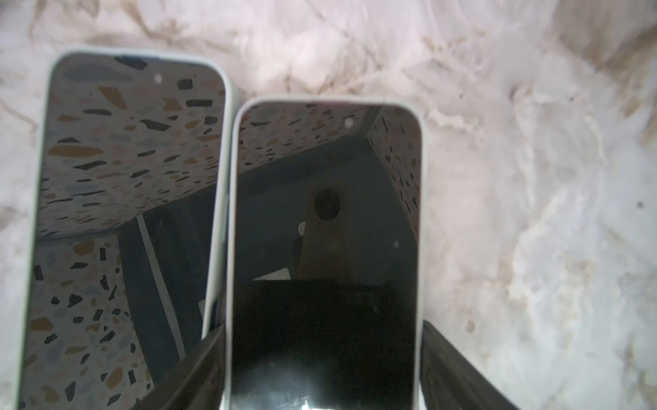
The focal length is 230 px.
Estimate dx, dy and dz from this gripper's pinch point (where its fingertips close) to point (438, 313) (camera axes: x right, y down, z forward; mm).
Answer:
(50, -6, 3)

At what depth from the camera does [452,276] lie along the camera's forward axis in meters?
0.098

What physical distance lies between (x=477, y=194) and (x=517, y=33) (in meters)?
0.068

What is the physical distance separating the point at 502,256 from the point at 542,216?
0.024 m

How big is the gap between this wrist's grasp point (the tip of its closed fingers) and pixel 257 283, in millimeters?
33

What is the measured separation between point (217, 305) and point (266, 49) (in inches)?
3.96

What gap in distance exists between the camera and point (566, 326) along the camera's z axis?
0.098 metres

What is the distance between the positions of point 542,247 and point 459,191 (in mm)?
42

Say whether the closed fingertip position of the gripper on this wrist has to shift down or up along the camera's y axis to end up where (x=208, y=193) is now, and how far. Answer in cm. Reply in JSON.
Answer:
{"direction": "up", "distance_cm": 5.4}

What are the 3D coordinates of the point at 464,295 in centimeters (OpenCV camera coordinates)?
(6.0, 3.7, 9.8)

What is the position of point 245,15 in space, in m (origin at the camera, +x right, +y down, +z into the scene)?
(-0.034, -0.075, 0.099)

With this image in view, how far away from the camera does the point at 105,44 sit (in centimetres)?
9.8

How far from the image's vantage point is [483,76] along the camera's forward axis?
99mm

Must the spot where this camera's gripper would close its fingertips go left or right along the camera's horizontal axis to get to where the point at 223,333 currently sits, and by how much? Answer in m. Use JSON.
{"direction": "left", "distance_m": 0.037}

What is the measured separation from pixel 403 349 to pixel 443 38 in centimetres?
12.1

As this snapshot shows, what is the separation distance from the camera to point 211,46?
99mm

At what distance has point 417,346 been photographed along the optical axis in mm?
87

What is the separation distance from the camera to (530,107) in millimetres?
99

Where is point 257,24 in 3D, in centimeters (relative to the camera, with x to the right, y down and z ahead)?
(-2.9, -7.2, 9.9)

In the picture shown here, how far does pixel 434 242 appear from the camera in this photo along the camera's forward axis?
0.322 feet

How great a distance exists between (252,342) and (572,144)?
152mm

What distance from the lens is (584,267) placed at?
0.098 metres
